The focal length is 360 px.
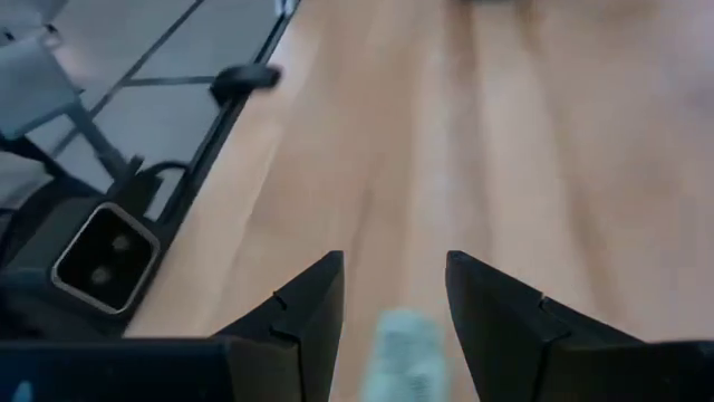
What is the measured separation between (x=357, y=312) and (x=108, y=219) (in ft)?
0.424

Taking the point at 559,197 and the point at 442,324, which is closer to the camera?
the point at 442,324

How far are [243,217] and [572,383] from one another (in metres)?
0.192

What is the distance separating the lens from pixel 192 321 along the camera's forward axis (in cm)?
17.8

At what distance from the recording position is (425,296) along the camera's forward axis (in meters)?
0.168

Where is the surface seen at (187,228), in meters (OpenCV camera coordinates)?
(-0.103, 0.015, 0.216)

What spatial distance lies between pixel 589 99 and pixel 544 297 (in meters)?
0.212

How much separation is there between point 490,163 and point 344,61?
162 millimetres

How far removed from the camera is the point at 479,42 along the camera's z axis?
0.962 feet

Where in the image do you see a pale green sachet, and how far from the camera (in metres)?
(404, 346), 0.155 metres

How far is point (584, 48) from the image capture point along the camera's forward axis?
26.8 centimetres

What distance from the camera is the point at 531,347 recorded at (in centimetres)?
6.2

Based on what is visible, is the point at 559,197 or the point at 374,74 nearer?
the point at 559,197

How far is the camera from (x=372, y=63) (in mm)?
298

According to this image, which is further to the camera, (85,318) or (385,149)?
(385,149)

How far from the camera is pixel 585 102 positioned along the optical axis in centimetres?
23.2

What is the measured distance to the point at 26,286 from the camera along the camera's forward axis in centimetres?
14.7

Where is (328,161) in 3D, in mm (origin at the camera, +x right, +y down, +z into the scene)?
(-20, -27, 234)
